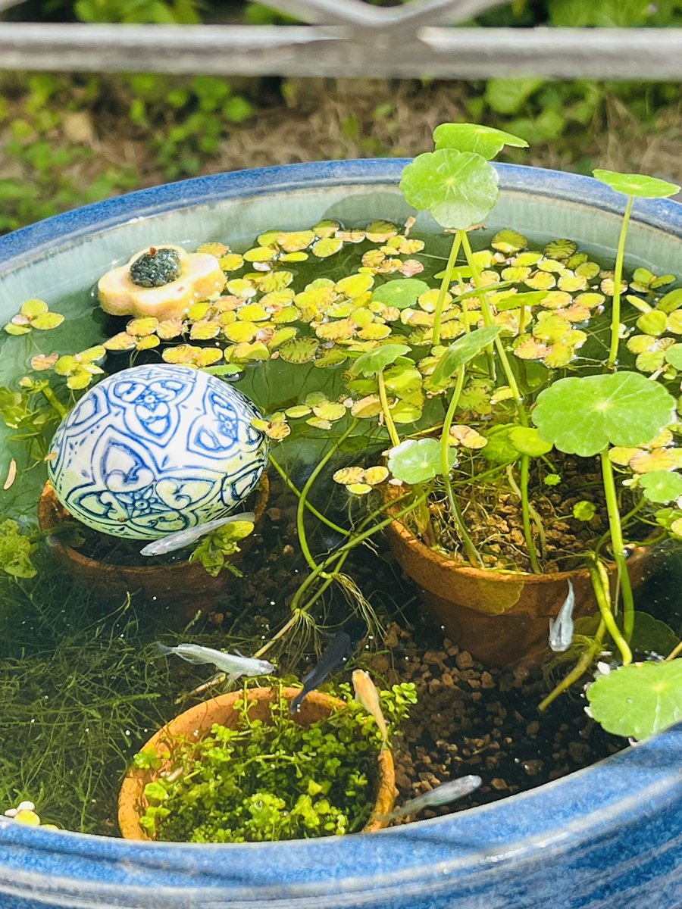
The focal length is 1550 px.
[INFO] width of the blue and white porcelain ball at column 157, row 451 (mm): 89
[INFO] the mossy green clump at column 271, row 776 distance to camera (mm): 562
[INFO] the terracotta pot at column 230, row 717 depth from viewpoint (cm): 58
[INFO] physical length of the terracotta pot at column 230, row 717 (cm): 10
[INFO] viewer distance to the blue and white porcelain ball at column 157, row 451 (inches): 24
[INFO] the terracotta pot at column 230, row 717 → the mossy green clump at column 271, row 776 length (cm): 3
